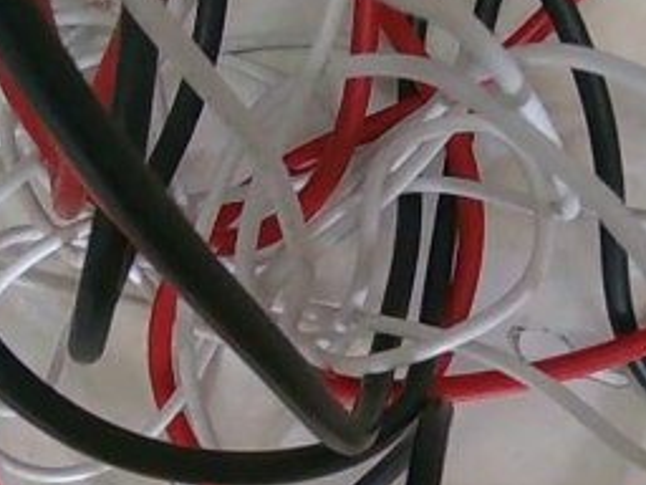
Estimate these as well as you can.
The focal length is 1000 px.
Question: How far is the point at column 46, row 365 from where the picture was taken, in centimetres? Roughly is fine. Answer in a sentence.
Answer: The range from the camera to the point at column 46, row 365 is 14 cm.

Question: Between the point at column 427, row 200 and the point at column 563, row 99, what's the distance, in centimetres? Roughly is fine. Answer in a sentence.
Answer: The real-world distance between the point at column 427, row 200 and the point at column 563, row 99 is approximately 2 cm.

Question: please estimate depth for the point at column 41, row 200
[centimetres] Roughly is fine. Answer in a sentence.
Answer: Seen from the camera, the point at column 41, row 200 lies at a depth of 14 cm.

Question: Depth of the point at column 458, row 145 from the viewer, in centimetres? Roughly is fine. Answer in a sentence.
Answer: In camera coordinates, the point at column 458, row 145 has a depth of 13 cm.

